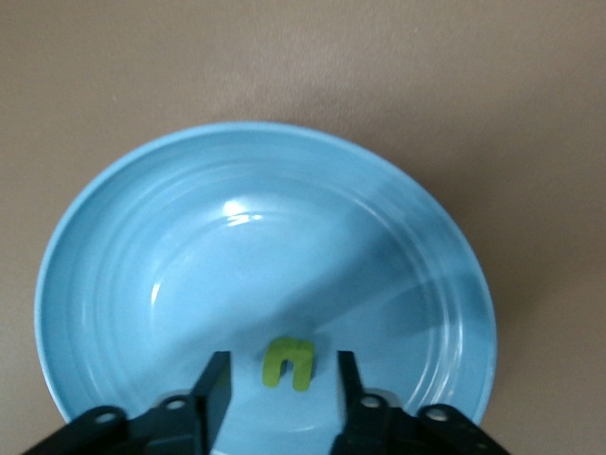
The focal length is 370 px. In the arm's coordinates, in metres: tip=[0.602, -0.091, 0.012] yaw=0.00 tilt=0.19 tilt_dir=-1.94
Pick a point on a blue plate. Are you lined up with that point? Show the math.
Blue plate: pixel (234, 237)
Spot straight below the gripper: (284, 360)
Gap right in the image: about -0.021 m
Gap up in the image: about 0.059 m
Image right, in the arm's axes = (cos(yaw), sin(yaw)) = (cos(0.00), sin(0.00)) = (1.000, 0.000)
Image up, in the arm's axes = (-sin(yaw), cos(yaw)) = (0.000, 1.000)
Move = gap right * image right + gap up * image up = -0.021 * (1.000, 0.000) + 0.059 * (0.000, 1.000) = (-0.021, 0.059) m
Goal = tip + move = (0.602, -0.091) + (-0.021, 0.059) = (0.581, -0.032) m
Length of the move = sqrt((-0.021)^2 + 0.059^2) = 0.063 m
Lined up (within 0.02 m)? 0.063 >= 0.02, so no
